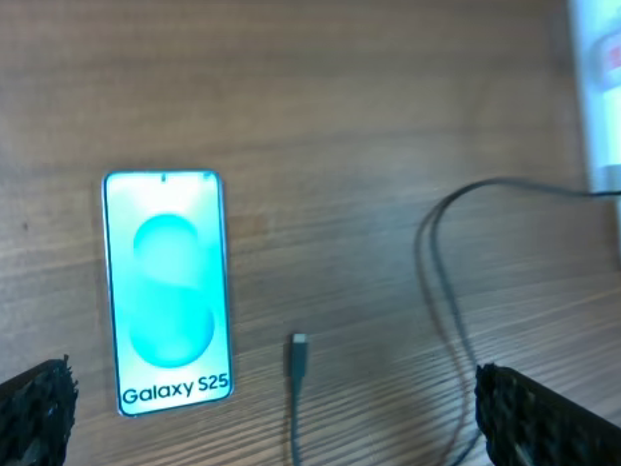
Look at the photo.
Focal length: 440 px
Along the camera's viewing axis, the surface at <203, 203> is 27 cm out.
The nearer to the camera, of the surface at <234, 245> and the surface at <79, 180>, is the surface at <79, 180>.
Judging by eye, the surface at <291, 220> is 30 cm from the camera.
Comparing the surface at <314, 359> and the surface at <453, 262>, the more distant object is the surface at <453, 262>.
Taking depth into account, the surface at <79, 180> and the surface at <234, 245> are 10 cm apart.
In this image, the depth of the surface at <371, 127> is roughly 33 cm.
